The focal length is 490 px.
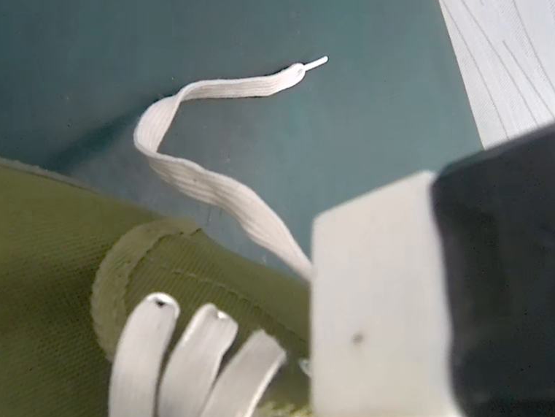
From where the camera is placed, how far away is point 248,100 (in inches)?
8.69

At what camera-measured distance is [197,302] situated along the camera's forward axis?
0.115m

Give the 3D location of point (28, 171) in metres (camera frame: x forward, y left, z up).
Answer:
(0.135, 0.072, 0.010)

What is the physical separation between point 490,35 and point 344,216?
47.9 cm

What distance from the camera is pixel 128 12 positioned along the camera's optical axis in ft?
0.557

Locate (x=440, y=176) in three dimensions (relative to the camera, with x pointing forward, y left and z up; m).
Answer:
(0.072, -0.023, 0.004)

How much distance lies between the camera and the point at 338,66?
28.7 cm

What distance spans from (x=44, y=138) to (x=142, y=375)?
82mm

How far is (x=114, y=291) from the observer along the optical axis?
11.2 centimetres

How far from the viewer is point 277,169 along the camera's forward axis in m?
0.235

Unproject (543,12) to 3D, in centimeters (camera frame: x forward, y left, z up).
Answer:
(45.9, -23.5, 16.4)

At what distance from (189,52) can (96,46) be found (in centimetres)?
4.3

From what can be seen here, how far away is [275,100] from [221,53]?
0.039m

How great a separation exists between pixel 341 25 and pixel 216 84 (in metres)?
0.120

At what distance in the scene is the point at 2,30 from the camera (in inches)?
5.28

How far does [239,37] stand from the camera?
217mm

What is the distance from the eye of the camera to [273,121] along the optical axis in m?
0.235
